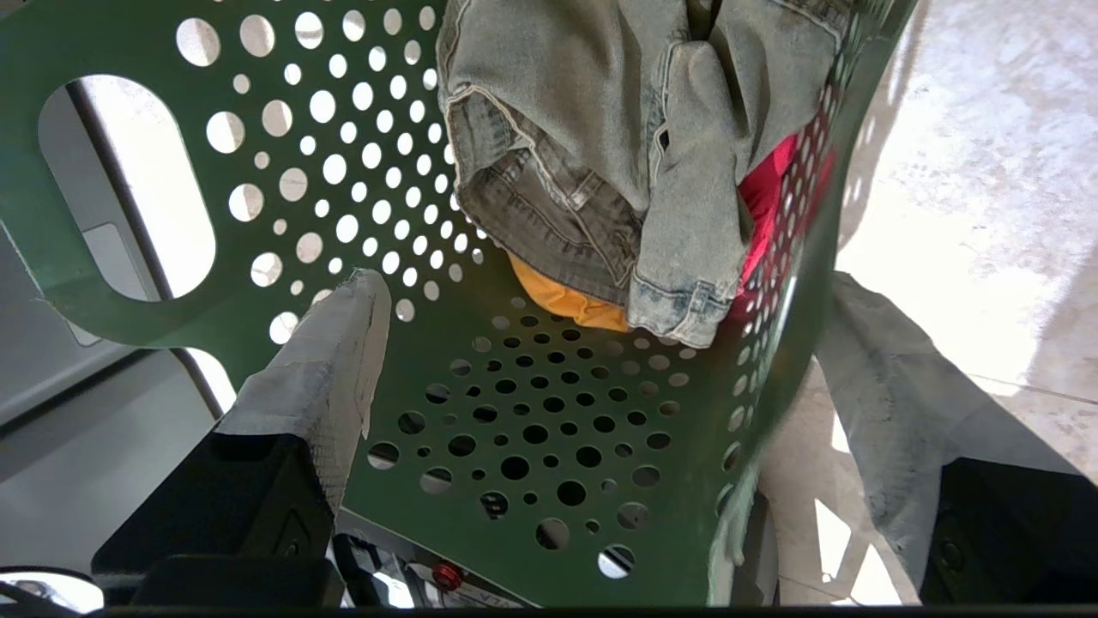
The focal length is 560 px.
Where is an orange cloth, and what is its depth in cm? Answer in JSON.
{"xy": [558, 299], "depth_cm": 45.2}
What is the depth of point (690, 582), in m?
0.296
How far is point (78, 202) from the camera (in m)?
0.762
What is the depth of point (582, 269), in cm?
42.3
